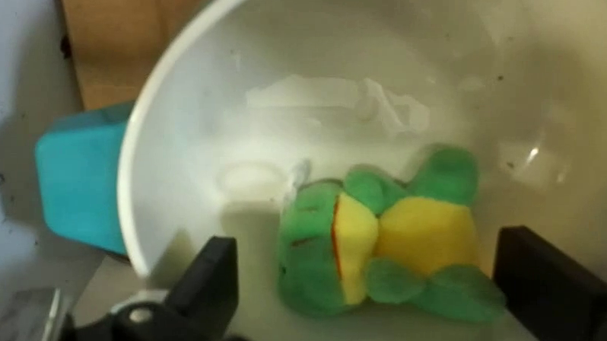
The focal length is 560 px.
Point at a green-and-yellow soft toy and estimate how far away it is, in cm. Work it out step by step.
Position in the image: (394, 239)
Edge pixels: (280, 273), (476, 232)
Apparent span = sqrt((476 - 280)^2 + (273 - 232)^2) = 200 px
True span: about 5.7 cm
Distance from the camera = focal length * true span / apparent span = 560 * 5.7 / 200 = 16.0 cm
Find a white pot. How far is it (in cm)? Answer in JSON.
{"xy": [470, 28], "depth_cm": 14.9}
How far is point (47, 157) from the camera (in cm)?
13.7
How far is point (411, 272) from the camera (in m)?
0.158
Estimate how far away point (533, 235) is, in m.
0.143
